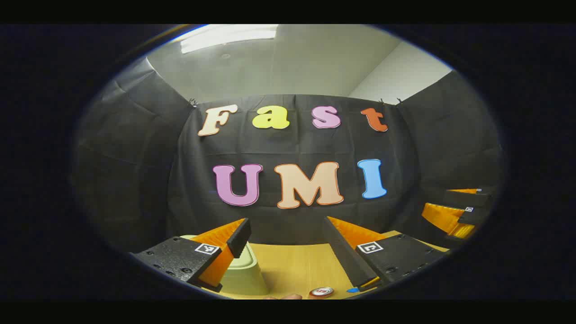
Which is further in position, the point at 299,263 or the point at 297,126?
the point at 297,126

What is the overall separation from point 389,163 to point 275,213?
73.7cm

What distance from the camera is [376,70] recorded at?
1.40 metres

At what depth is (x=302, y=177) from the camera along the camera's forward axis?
72.5 cm

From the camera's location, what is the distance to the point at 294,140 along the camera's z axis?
812mm

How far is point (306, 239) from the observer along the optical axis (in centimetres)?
69.9

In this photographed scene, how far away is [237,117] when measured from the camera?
896 millimetres

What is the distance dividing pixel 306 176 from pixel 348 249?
0.66 metres

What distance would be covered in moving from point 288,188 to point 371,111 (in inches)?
32.46

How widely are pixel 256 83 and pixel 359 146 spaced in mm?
2051

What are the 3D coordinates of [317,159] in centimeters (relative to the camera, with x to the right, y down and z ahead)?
(15.9, -2.8, 75.6)

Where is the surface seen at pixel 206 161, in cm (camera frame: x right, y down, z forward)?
(-49.8, -1.2, 76.9)

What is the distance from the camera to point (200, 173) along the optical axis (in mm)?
750

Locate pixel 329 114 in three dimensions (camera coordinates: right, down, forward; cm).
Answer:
(28.0, -38.3, 88.6)

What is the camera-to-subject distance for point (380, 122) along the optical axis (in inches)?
30.72

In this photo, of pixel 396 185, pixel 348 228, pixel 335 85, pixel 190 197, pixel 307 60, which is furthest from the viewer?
pixel 335 85

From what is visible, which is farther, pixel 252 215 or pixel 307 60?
pixel 307 60

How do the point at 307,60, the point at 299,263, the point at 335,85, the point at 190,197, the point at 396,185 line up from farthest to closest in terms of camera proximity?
the point at 335,85 > the point at 307,60 > the point at 190,197 > the point at 396,185 > the point at 299,263

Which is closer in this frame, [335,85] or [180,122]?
[180,122]

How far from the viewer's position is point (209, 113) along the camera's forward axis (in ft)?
3.06

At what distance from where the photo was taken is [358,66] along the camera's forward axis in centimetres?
151.9

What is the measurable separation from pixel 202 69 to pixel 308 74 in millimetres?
1663

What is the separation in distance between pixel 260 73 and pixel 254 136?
67.75 inches
